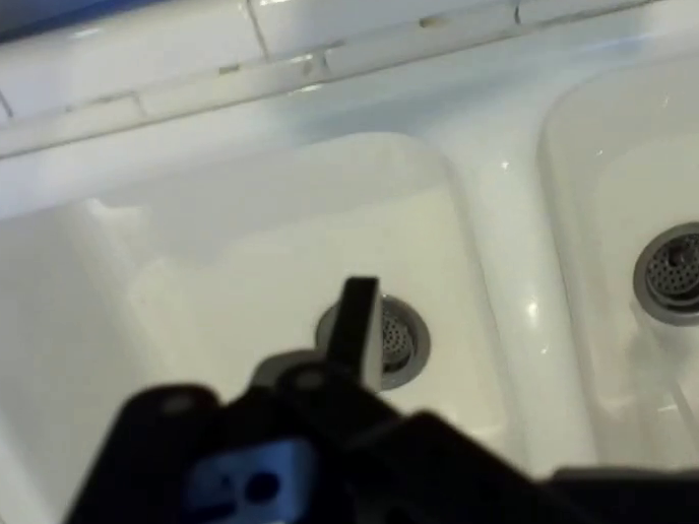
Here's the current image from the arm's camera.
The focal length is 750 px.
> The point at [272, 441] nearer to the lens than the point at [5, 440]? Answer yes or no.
Yes.
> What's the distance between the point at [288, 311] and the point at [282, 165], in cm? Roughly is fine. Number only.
15
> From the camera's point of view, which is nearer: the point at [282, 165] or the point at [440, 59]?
point at [440, 59]
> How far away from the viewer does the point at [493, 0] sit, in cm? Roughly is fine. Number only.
40
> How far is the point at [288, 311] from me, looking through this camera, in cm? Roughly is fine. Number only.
74
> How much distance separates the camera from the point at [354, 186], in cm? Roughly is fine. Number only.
67
